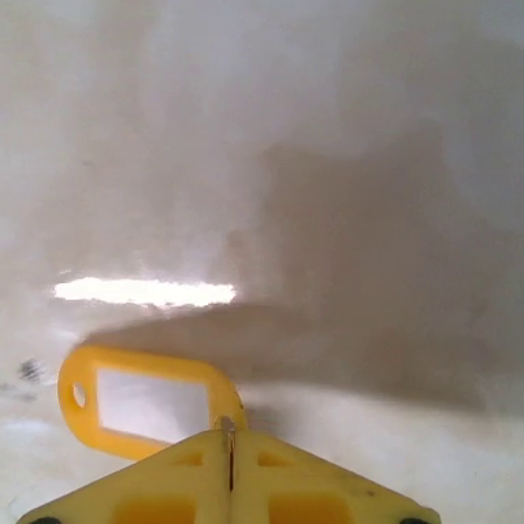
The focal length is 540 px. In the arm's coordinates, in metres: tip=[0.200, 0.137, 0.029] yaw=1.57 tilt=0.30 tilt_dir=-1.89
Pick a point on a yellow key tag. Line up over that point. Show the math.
Yellow key tag: at (141, 402)
Where the gripper would land: (260, 395)
Gap right in the picture ≈ -0.026 m
Gap up in the picture ≈ -0.004 m
Picture right, in the arm's axes = (cos(yaw), sin(yaw)) = (cos(1.57), sin(1.57)) = (0.001, 1.000)
Picture up, in the arm's axes = (-sin(yaw), cos(yaw)) = (-1.000, 0.001)
Move = gap right × picture right + gap up × picture up = -0.026 × (0.001, 1.000) + (-0.004) × (-1.000, 0.001) = (0.004, -0.026) m
Target = tip + move = (0.200, 0.137) + (0.004, -0.026) = (0.204, 0.111) m
Length of the move = √(0.004² + (-0.026)²) = 0.026 m
Lined up before the move (within 0.02 m)? 0.026 ≥ 0.02, so no
